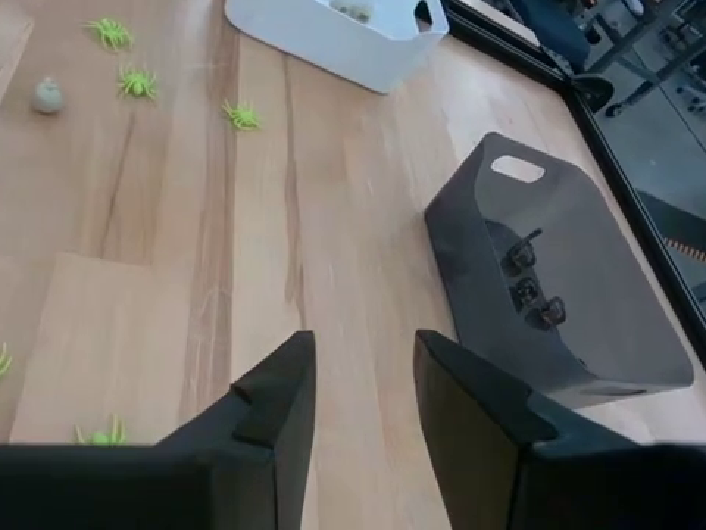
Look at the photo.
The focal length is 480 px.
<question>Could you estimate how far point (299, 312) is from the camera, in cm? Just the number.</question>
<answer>29.5</answer>
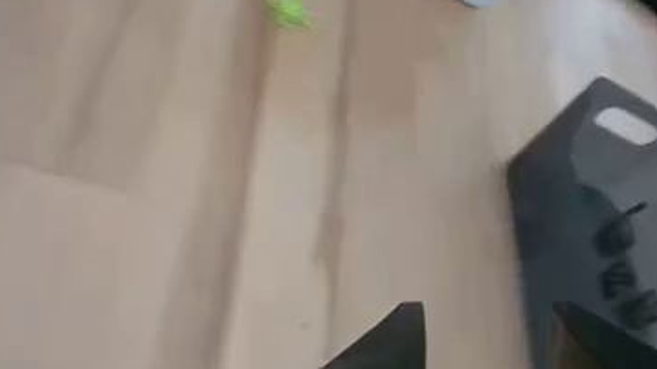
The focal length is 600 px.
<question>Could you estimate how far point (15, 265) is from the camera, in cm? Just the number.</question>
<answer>22.4</answer>
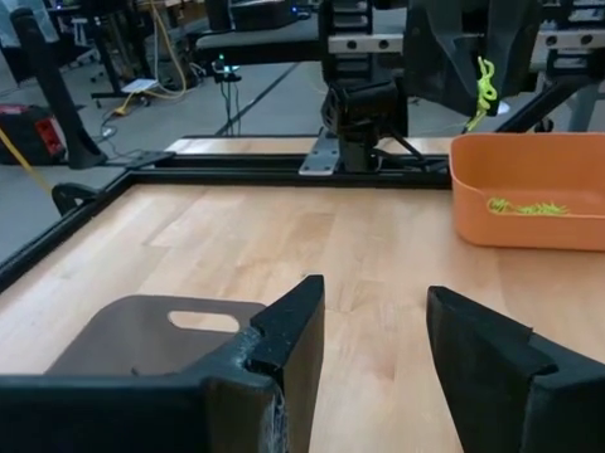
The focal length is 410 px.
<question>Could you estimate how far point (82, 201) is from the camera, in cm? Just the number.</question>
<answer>62.4</answer>
